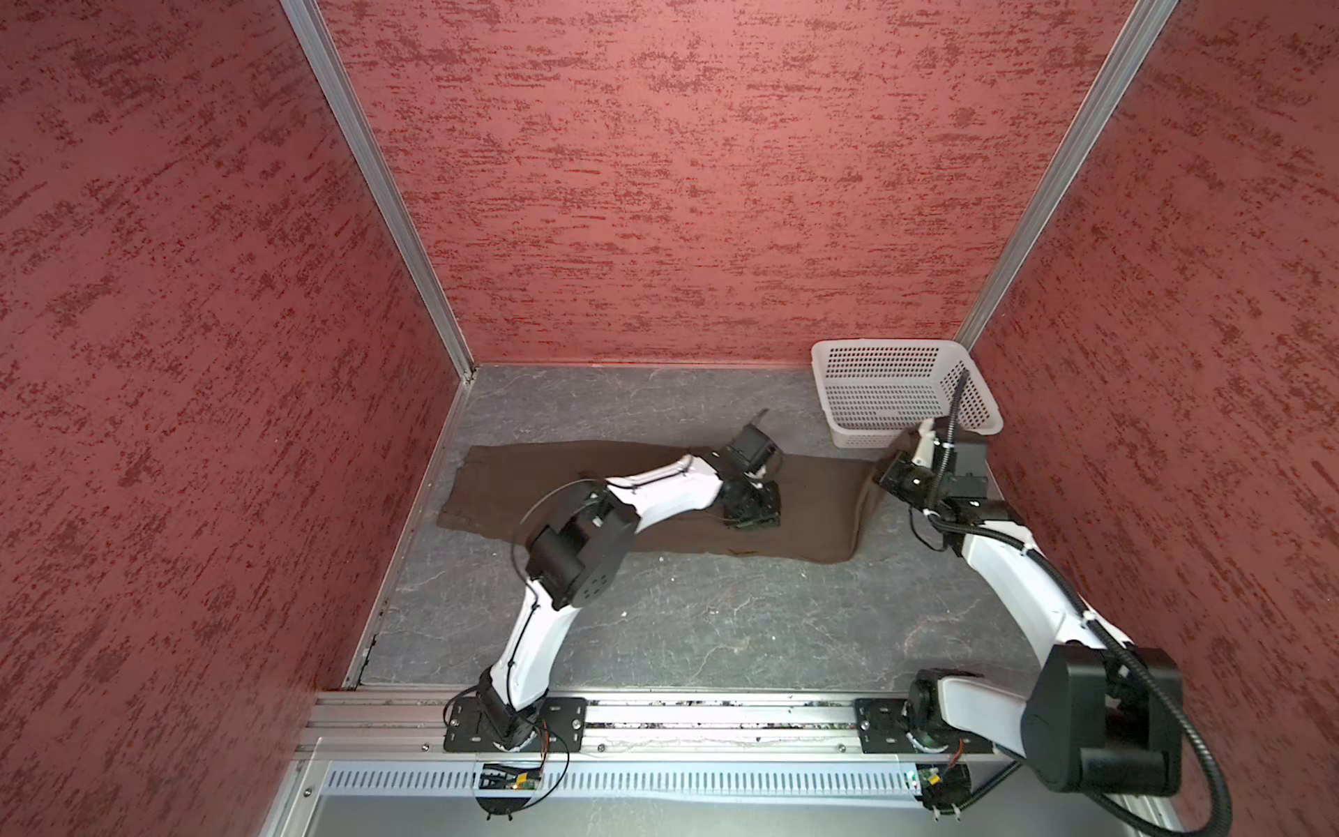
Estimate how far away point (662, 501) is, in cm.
61.3
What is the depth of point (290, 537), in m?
0.72
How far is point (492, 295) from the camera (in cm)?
112.2
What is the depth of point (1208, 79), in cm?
66.3
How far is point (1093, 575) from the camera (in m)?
0.84
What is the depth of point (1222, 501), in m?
0.64
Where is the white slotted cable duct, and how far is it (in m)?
(578, 781), 0.715 m
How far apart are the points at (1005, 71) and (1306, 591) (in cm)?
78.3
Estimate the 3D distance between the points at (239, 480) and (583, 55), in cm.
75.5
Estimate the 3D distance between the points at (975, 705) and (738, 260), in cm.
82.2
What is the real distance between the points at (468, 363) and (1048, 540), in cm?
130.6
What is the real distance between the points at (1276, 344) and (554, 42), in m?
1.00
